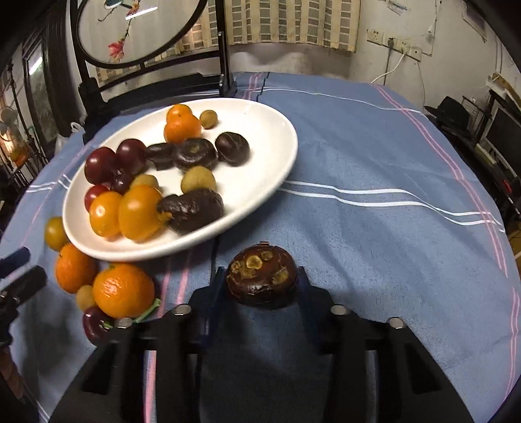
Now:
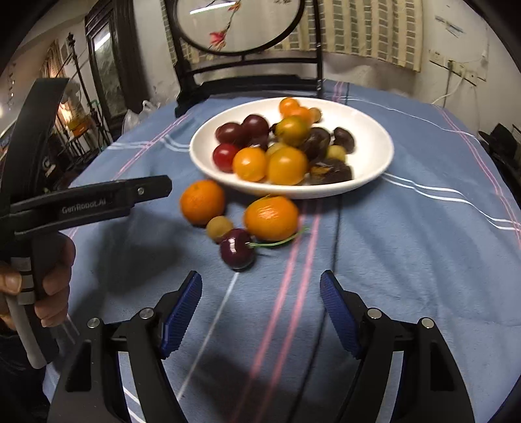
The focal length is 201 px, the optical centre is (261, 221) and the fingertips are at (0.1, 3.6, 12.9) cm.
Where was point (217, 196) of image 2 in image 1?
[82, 260]
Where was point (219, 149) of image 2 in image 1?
[89, 193]
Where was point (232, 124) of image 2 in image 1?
[96, 159]
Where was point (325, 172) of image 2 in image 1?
[168, 219]
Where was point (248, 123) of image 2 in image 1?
[120, 151]
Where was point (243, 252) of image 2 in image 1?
[100, 334]
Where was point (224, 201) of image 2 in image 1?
[93, 263]
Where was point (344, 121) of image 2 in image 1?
[243, 120]
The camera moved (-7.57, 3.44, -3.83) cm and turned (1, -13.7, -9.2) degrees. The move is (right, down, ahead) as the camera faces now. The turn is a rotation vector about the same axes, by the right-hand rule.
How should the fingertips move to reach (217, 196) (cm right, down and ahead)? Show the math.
Match in image 1: (82, 260)
Lens distortion: too large to triangulate
Depth by eye ≈ 17.3 cm
Right of the camera = (x − centre x) × depth / focal length = (217 − 261) × 17.3 / 201 = -3.8 cm
Down from the camera = (y − centre y) × depth / focal length = (196 − 221) × 17.3 / 201 = -2.2 cm
Offset = (right, down, depth) − fingertips = (-3.8, -2.2, 17.3) − (0.1, 3.6, 12.9) = (-3.9, -5.8, 4.4) cm
Between the fingers? no
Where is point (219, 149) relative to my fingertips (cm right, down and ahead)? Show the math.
Match in image 1: (89, 193)
Lens distortion: too large to triangulate
Depth by eye ≈ 20.6 cm
Right of the camera ≈ -4.6 cm
Down from the camera ≈ -7.8 cm
Offset = (right, down, depth) − fingertips = (-4.6, -7.8, 20.6) − (0.1, 3.6, 12.9) = (-4.7, -11.4, 7.7) cm
Between the fingers? no
